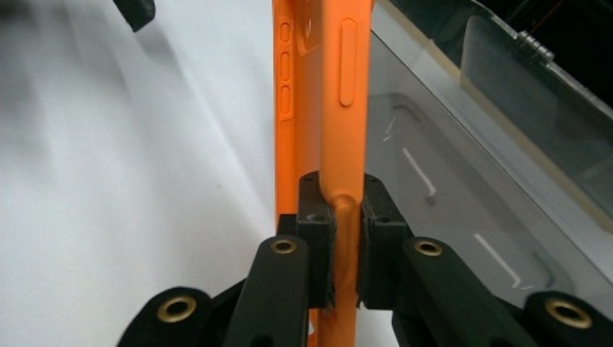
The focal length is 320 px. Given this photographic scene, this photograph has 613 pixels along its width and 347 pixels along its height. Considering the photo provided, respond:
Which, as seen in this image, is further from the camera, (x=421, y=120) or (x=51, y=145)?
(x=421, y=120)

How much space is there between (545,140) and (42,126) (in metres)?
0.391

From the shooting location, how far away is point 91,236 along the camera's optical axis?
0.142m

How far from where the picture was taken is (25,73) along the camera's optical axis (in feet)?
0.592

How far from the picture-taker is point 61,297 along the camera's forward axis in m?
0.125

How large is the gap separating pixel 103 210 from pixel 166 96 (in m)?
0.090

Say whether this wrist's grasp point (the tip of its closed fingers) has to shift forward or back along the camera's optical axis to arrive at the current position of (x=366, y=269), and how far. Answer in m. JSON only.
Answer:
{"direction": "back", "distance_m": 0.039}

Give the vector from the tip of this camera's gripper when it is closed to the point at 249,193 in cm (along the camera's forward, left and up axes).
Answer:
(7.3, 4.2, -0.5)

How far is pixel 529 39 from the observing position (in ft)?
0.769

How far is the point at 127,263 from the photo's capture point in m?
0.141

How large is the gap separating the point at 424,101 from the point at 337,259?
288 mm

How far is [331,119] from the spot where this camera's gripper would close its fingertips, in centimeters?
4.3

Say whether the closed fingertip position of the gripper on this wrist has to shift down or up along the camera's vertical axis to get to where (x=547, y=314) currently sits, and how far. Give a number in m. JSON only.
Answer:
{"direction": "down", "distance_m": 0.017}

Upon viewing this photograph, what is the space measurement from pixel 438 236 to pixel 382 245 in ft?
0.546

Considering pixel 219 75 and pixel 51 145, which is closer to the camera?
pixel 51 145

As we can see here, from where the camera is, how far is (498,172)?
0.296 metres

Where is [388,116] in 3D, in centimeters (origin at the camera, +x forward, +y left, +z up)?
(28.5, -7.4, 5.2)

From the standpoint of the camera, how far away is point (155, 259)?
146 millimetres

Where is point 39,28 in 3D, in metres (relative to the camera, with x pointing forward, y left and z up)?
(0.204, 0.174, 0.095)

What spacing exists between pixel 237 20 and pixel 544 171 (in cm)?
34.5

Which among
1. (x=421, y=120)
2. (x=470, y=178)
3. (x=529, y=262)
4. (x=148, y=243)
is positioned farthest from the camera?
(x=421, y=120)

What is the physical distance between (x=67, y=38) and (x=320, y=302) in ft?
0.792

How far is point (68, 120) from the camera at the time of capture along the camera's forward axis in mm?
172

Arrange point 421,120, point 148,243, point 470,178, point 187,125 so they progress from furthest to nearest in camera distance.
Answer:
point 421,120 > point 470,178 > point 187,125 > point 148,243

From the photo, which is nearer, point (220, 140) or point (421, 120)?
point (220, 140)

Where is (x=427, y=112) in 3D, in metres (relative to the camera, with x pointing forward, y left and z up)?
(0.315, -0.122, 0.062)

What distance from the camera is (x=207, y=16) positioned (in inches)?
11.02
